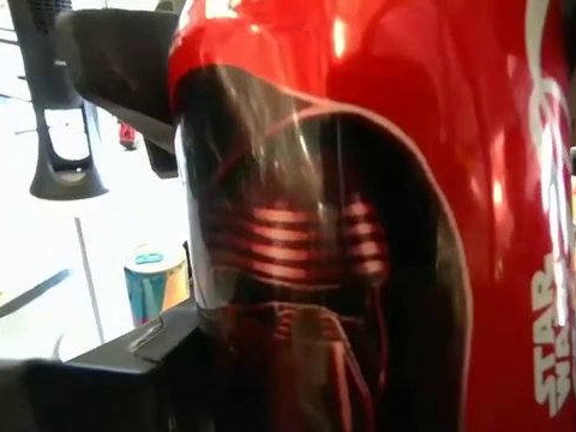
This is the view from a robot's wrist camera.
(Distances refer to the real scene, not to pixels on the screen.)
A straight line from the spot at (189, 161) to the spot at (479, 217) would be 50 mm long.
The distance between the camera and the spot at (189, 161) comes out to 72 mm.
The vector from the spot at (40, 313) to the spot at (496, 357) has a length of 1989 mm.
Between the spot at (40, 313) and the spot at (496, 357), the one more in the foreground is the spot at (496, 357).
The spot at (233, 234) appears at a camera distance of 68 mm.
